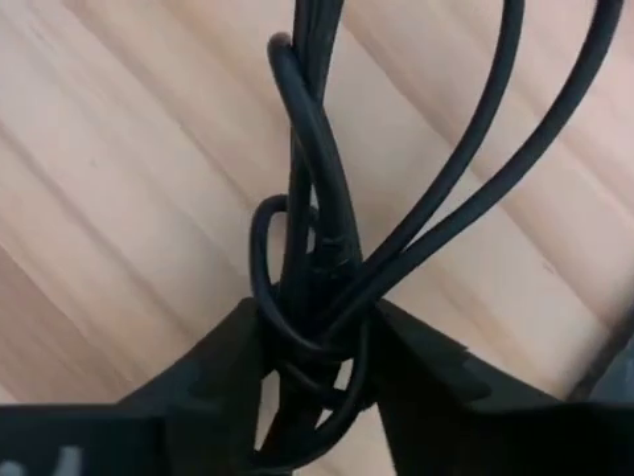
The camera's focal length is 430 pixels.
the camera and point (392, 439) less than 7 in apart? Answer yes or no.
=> yes
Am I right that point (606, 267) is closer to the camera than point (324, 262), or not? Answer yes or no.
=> no
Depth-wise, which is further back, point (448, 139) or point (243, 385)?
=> point (448, 139)
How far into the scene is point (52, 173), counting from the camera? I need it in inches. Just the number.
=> 4.4
